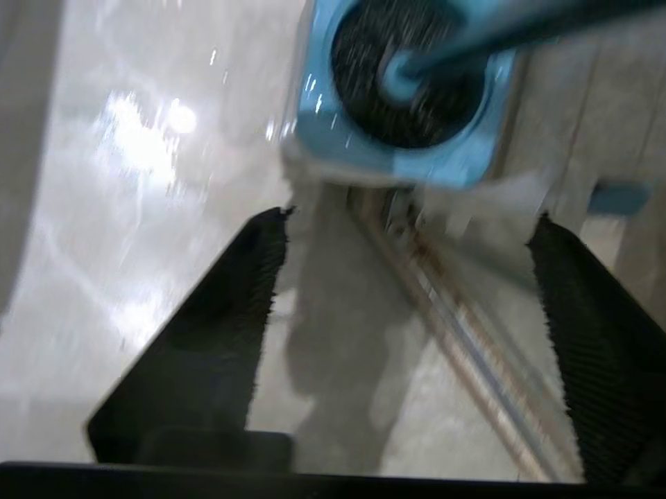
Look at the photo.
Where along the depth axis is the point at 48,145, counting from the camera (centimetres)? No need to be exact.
about 34 cm
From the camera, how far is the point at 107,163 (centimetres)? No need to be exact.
about 35 cm
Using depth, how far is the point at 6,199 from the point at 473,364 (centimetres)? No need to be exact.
about 40 cm
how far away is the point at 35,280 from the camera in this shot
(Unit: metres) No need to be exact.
about 0.36 m
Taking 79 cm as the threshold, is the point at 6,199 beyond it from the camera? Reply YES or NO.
NO
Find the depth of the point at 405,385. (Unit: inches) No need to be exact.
about 17 in
